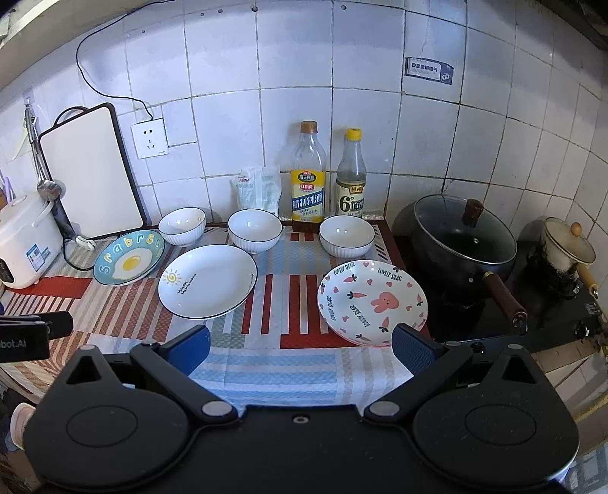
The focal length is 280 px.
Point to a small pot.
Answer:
(566, 251)

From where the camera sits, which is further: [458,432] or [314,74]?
[314,74]

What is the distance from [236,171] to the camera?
64.1 centimetres

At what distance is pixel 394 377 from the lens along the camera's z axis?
404 mm

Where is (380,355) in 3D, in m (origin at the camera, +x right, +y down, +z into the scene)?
(0.133, 0.151, 0.435)

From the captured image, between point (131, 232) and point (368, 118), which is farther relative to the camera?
point (131, 232)

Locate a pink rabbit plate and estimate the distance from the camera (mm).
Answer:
(372, 302), 512 mm

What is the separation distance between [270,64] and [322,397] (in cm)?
62.5

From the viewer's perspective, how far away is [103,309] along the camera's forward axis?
0.51 m

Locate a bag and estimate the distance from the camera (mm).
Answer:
[257, 188], 650 mm

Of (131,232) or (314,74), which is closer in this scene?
(314,74)

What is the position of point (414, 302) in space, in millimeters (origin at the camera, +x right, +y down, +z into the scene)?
(214, 71, 493)

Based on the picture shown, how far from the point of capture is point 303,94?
519 mm

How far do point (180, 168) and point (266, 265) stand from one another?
12.88 inches

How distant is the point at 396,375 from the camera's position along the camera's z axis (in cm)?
40.5

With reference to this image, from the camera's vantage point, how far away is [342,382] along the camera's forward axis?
1.323ft

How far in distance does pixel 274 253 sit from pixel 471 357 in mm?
566

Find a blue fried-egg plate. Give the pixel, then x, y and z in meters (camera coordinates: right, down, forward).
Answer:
[129, 257], at (-0.426, -0.016, 0.621)

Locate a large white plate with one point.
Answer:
(207, 280)

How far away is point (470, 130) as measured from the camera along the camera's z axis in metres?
0.55

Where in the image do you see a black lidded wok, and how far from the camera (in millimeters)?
(464, 243), 495 millimeters

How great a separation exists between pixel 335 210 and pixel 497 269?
0.39 metres

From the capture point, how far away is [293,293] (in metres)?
0.54
